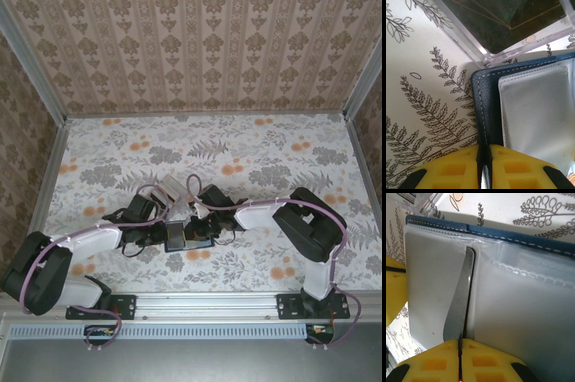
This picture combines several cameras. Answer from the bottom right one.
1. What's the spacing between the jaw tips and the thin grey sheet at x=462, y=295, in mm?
35 mm
